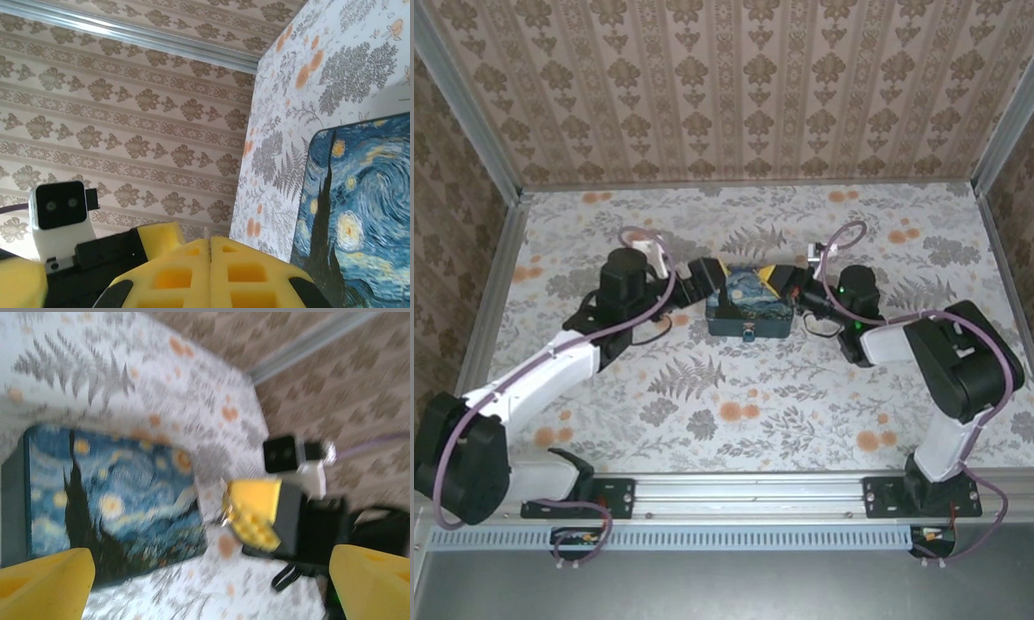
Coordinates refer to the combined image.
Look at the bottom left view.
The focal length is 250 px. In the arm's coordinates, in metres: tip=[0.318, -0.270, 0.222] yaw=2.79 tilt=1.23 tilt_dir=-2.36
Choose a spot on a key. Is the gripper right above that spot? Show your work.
Key: at (226, 503)
Going straight down, the gripper lands at: (23, 596)
Offset right in the image ~ 0.069 m
Offset up in the image ~ 0.057 m
Image right, in the arm's axes = (cos(yaw), sin(yaw)) = (cos(2.79), sin(2.79)) = (-0.939, 0.344)
Image up, in the arm's axes = (-sin(yaw), cos(yaw)) = (-0.344, -0.939)
Move = offset right * image right + offset up * image up = 0.069 * (-0.939, 0.344) + 0.057 * (-0.344, -0.939) = (-0.084, -0.030) m
Goal = tip + move = (0.318, -0.270) + (-0.084, -0.030) = (0.234, -0.300) m
Length of the move = sqrt((-0.084)**2 + (-0.030)**2) = 0.089 m
Lined up (within 0.02 m)? 0.089 >= 0.02, so no
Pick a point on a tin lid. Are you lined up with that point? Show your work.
Tin lid: at (109, 498)
Going straight down, the gripper lands at: (23, 596)
Offset right in the image ~ 0.017 m
Offset up in the image ~ 0.070 m
Image right, in the arm's axes = (cos(yaw), sin(yaw)) = (cos(2.79), sin(2.79)) = (-0.939, 0.344)
Image up, in the arm's axes = (-sin(yaw), cos(yaw)) = (-0.344, -0.939)
Move = offset right * image right + offset up * image up = 0.017 * (-0.939, 0.344) + 0.070 * (-0.344, -0.939) = (-0.040, -0.060) m
Goal = tip + move = (0.318, -0.270) + (-0.040, -0.060) = (0.278, -0.330) m
Length of the move = sqrt((-0.040)**2 + (-0.060)**2) = 0.072 m
Lined up (within 0.02 m)? 0.072 >= 0.02, so no
